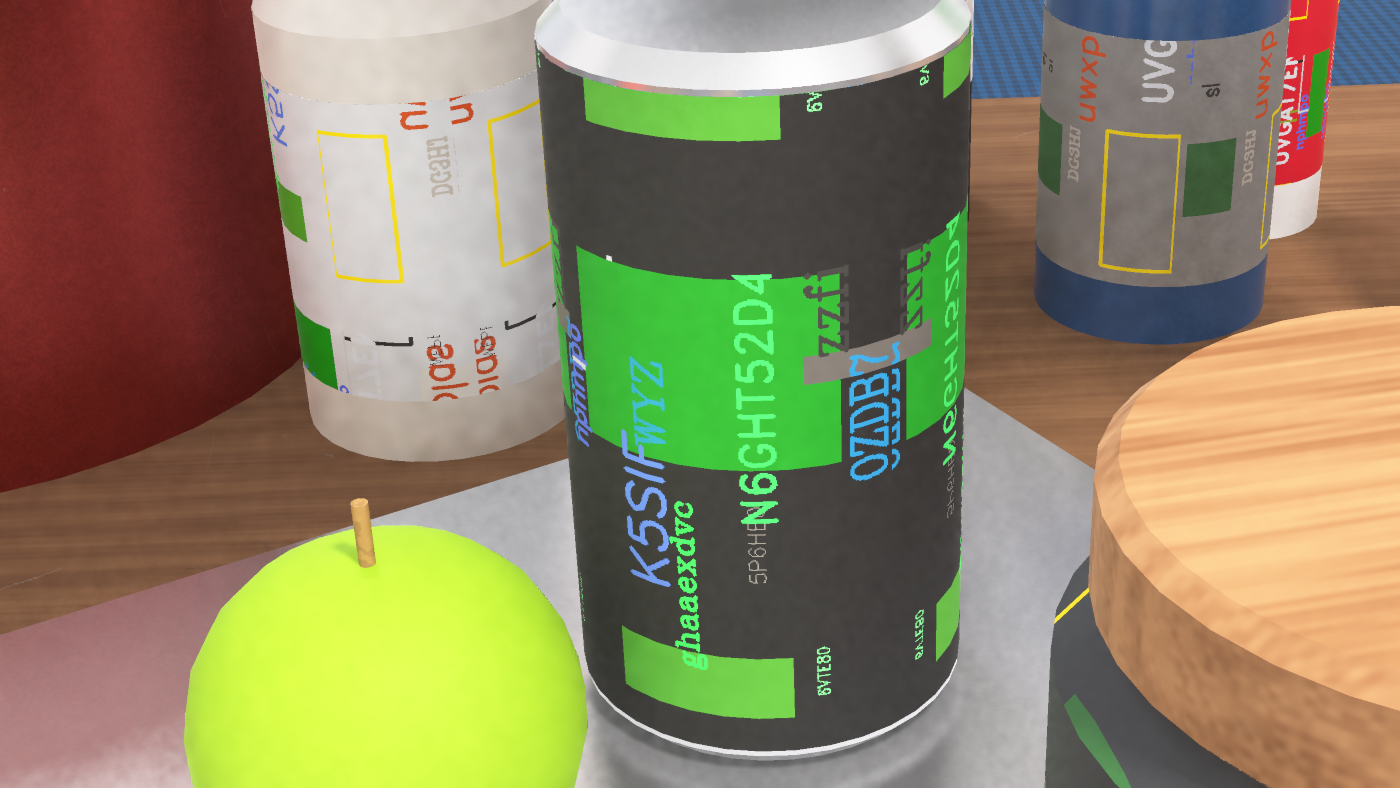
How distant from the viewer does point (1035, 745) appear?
34.4 centimetres

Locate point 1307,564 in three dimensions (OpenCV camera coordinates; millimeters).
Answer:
(48, 13, 163)

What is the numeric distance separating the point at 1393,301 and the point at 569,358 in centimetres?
26.2

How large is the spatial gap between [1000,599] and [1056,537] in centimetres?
2.5

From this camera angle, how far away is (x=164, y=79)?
0.440 m

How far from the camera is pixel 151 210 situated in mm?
448

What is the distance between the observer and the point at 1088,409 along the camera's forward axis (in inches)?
18.31

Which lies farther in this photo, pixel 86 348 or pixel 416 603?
pixel 86 348

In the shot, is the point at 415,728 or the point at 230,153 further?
the point at 230,153

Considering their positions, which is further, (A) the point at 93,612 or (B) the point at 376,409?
(B) the point at 376,409

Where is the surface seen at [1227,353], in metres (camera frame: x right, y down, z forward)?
(0.050, -0.004, 0.196)

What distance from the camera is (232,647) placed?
295 millimetres

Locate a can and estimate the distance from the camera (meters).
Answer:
(762,357), 0.305 meters

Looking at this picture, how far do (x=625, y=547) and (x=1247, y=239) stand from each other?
21.8 cm

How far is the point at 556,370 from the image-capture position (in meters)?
0.464

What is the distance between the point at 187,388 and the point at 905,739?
203mm

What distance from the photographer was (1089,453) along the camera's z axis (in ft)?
1.468

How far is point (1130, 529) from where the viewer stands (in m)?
0.171
